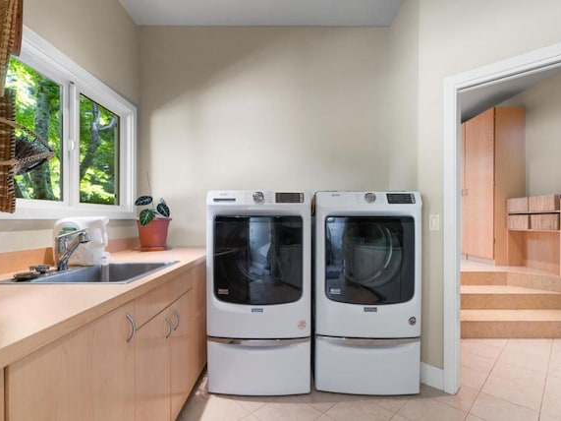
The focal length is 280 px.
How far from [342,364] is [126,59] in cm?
281

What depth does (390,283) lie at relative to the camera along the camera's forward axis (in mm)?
1769

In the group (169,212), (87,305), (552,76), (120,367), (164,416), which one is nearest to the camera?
(87,305)

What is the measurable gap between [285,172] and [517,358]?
8.01ft

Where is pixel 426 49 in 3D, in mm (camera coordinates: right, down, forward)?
(1024, -1119, 1929)

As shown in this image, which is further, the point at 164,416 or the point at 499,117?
the point at 499,117

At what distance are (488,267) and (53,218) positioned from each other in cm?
432

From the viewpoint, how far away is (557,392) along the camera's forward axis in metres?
1.79

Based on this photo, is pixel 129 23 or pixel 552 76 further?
pixel 552 76

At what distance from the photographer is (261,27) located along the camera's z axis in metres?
2.51

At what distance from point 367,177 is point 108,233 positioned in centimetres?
213

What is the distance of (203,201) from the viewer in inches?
99.3

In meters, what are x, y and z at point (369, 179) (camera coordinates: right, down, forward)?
(0.81, -0.28, 2.50)

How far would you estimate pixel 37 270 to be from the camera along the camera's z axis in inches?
51.1

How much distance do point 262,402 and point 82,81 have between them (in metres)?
2.33

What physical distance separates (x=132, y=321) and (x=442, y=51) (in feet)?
7.66

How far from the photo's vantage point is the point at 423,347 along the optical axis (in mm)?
1917

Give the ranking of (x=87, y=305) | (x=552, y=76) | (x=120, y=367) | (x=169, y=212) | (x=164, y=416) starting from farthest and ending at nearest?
1. (x=552, y=76)
2. (x=169, y=212)
3. (x=164, y=416)
4. (x=120, y=367)
5. (x=87, y=305)

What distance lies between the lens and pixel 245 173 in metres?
2.52

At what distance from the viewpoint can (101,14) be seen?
6.66 feet

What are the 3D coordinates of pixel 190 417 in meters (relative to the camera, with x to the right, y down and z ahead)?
(-0.51, 1.18, 1.62)

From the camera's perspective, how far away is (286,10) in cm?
232

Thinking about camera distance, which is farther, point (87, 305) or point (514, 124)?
point (514, 124)
